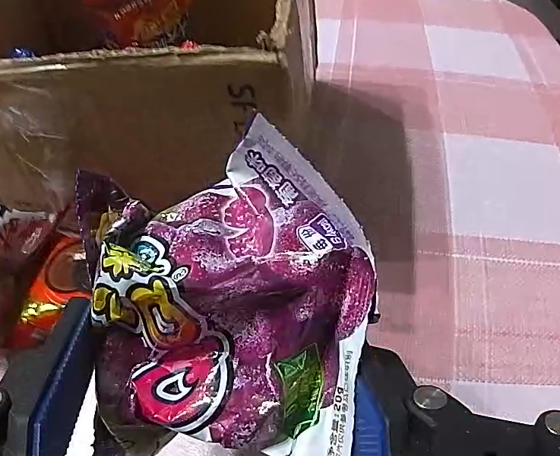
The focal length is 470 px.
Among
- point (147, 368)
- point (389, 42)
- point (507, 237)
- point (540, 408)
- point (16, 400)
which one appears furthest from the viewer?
point (389, 42)

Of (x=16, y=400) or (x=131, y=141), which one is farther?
(x=131, y=141)

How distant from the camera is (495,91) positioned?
31.9 cm

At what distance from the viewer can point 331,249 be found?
10.9 centimetres

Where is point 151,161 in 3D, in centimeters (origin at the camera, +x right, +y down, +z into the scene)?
(-5.4, -2.8, 19.1)

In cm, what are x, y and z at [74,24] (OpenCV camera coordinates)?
(-15.9, -16.1, 31.7)

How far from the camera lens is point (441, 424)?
0.074 metres

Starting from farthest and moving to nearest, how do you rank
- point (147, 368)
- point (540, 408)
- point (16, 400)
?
point (540, 408), point (147, 368), point (16, 400)

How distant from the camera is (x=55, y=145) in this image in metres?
0.195

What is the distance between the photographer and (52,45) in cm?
32.4

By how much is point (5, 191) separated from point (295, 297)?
20.6 centimetres

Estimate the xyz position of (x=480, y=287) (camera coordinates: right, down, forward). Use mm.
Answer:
(99, 30, 214)

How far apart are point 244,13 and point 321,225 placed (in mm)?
236

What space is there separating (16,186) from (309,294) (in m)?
0.196

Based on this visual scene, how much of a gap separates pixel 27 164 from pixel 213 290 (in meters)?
0.162

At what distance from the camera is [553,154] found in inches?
10.63

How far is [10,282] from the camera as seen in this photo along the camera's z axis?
0.184 m

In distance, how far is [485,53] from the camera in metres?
0.357

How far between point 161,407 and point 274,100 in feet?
0.350

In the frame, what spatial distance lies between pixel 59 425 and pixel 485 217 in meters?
0.231

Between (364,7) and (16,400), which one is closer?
(16,400)

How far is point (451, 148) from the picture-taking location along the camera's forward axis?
280 mm

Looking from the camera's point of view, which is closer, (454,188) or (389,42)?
(454,188)
